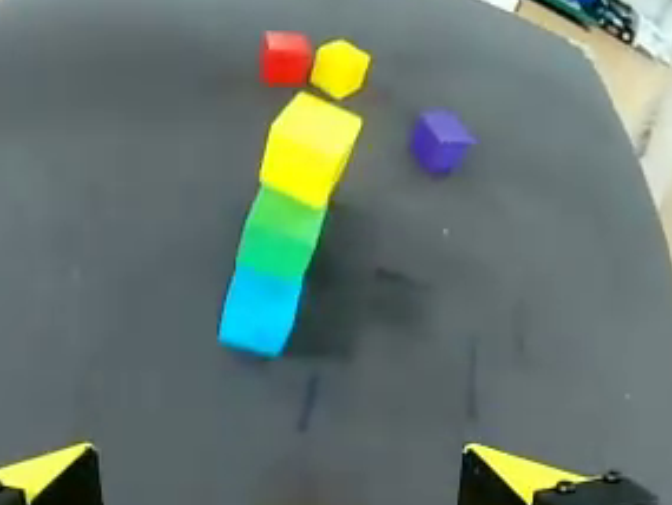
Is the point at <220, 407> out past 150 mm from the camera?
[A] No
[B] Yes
[B]
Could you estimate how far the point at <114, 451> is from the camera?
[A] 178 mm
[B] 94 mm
[A]
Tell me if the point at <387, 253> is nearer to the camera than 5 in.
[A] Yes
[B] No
[B]
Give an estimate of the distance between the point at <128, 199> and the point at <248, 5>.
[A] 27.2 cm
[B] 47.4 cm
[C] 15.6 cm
[A]
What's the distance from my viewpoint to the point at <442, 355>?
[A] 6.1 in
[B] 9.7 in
[B]
